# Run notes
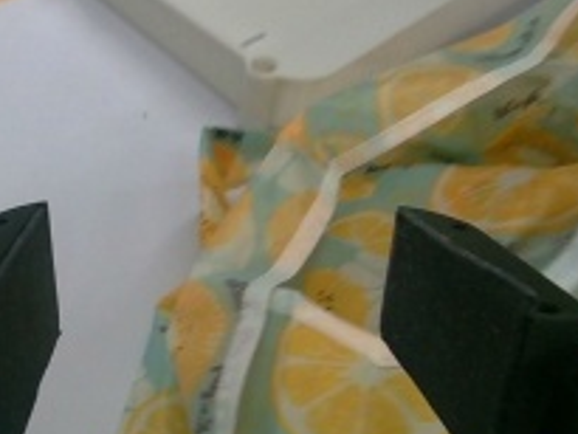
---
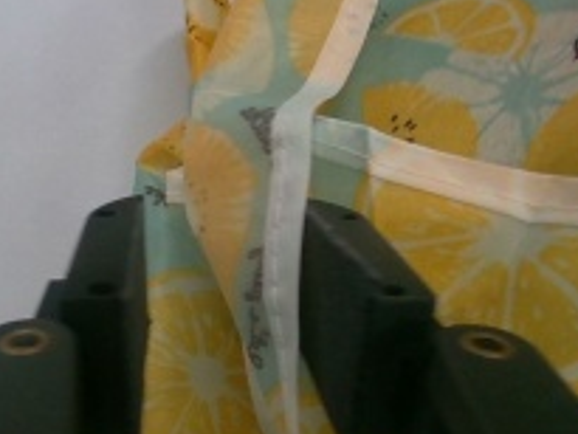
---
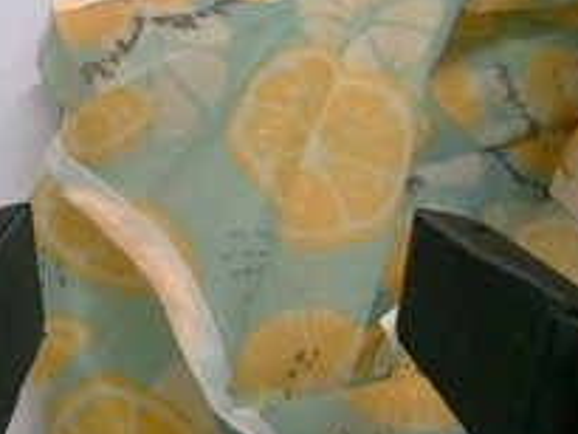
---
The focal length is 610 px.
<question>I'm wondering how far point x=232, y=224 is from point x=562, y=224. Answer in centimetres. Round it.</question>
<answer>12 centimetres</answer>
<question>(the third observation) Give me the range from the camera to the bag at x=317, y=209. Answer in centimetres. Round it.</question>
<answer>14 centimetres</answer>
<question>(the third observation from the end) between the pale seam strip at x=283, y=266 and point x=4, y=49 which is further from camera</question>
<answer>Point x=4, y=49</answer>
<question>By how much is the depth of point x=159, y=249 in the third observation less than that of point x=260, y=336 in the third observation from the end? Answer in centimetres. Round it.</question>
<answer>5 centimetres</answer>
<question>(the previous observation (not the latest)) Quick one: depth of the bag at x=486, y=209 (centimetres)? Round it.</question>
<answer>11 centimetres</answer>
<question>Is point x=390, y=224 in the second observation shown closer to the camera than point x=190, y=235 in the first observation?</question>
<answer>Yes</answer>
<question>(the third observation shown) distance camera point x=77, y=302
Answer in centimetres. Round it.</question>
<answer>14 centimetres</answer>
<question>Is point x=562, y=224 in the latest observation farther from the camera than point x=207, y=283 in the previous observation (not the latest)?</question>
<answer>Yes</answer>
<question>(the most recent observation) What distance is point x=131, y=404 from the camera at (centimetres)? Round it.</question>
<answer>12 centimetres</answer>
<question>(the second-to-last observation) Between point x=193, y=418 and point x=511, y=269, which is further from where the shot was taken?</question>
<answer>Point x=193, y=418</answer>
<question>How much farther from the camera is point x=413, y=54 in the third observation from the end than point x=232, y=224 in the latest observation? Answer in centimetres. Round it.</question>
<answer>23 centimetres</answer>
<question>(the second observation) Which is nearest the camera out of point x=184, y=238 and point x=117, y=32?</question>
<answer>Point x=184, y=238</answer>
